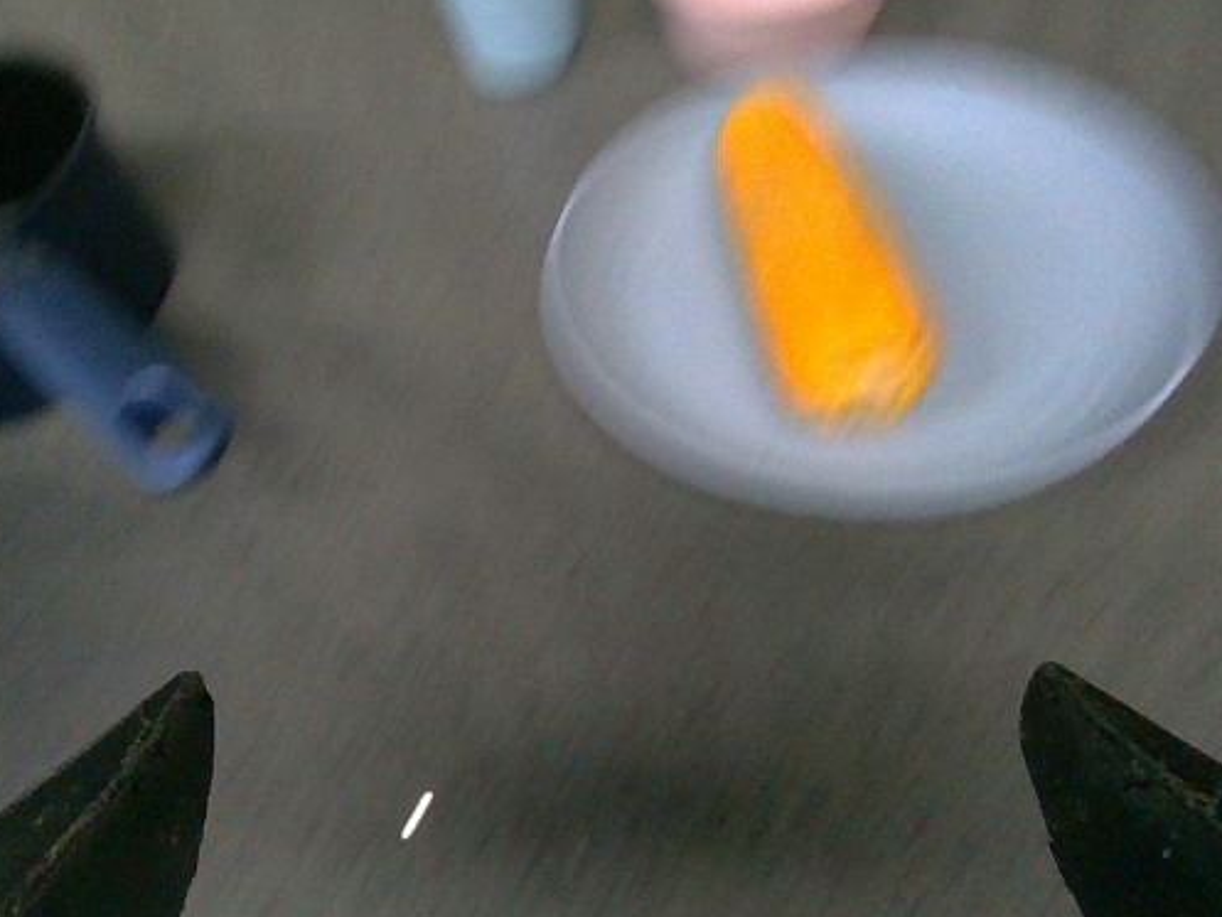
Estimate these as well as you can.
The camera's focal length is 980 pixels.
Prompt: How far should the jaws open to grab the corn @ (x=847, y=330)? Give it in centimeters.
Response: 5

